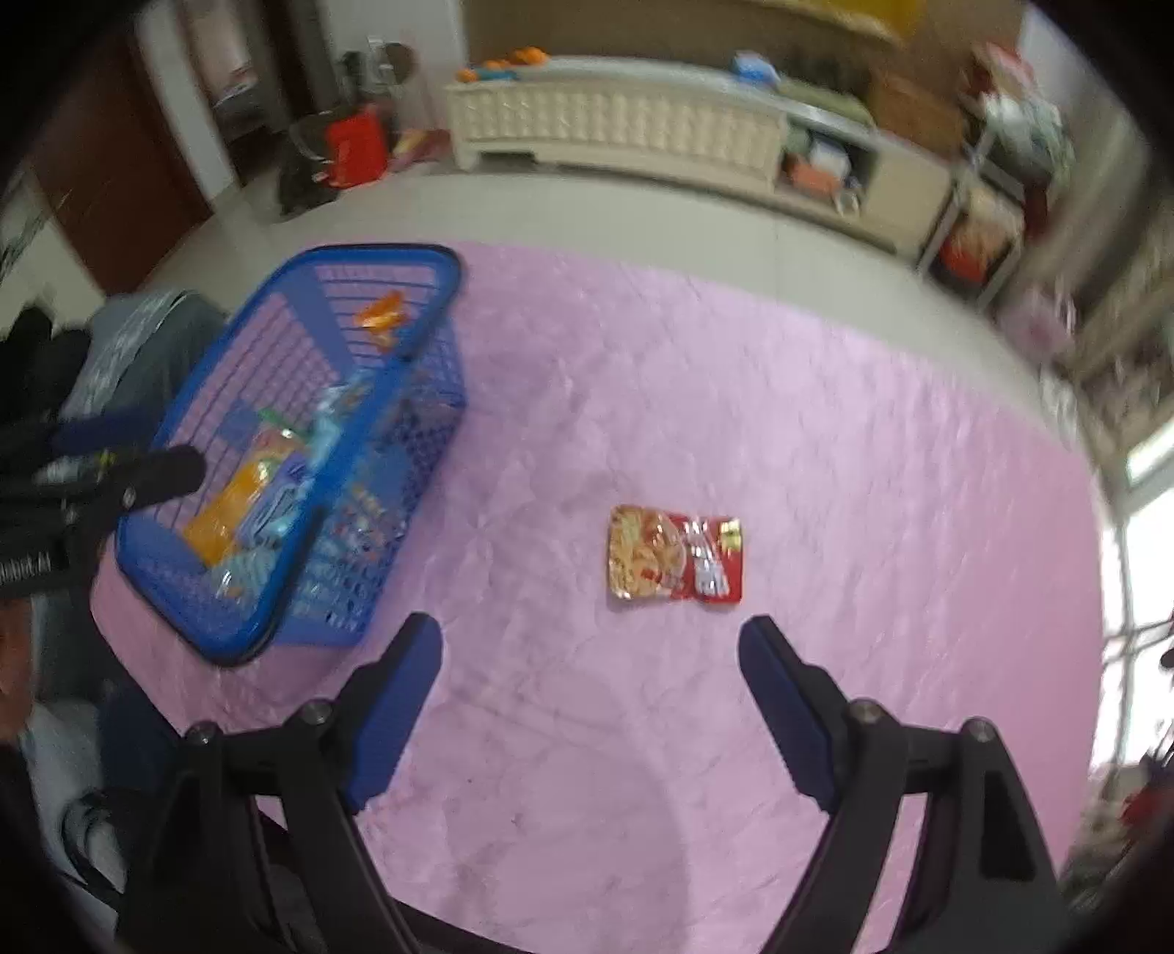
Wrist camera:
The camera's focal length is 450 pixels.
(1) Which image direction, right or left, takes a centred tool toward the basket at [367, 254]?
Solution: left
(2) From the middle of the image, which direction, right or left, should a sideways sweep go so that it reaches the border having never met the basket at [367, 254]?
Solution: right
